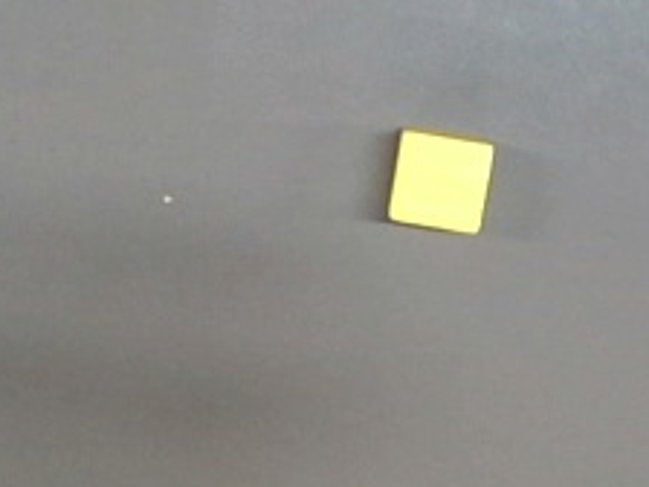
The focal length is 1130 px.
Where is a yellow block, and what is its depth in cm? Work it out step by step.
Position in the image: (444, 175)
Endpoints: (394, 174), (488, 189)
Apparent size = sqrt((488 - 394)^2 + (189 - 174)^2) = 95 px
Physical size ≈ 5.1 cm
Distance = focal length * physical size / apparent size = 1130 * 5.1 / 95 = 60.7 cm
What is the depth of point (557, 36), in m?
0.639
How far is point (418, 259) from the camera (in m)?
0.658
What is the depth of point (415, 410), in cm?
67.1
